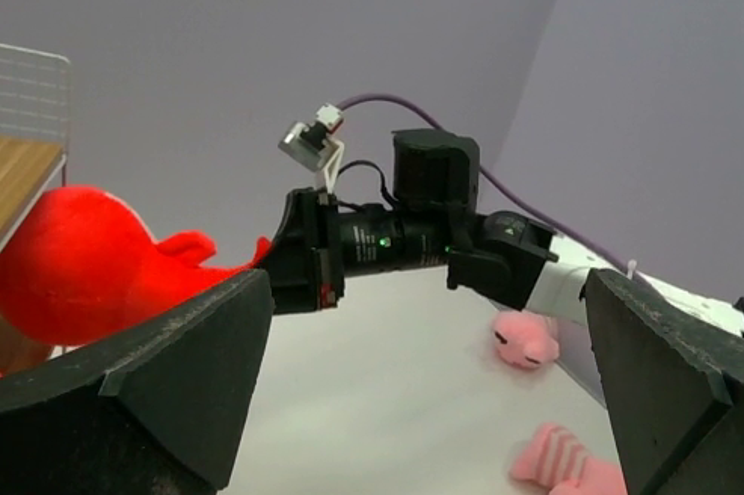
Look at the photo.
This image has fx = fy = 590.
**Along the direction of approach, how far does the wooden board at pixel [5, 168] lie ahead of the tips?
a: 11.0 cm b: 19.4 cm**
b: 19.4 cm

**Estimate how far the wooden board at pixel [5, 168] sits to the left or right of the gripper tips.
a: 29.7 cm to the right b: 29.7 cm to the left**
b: 29.7 cm to the left

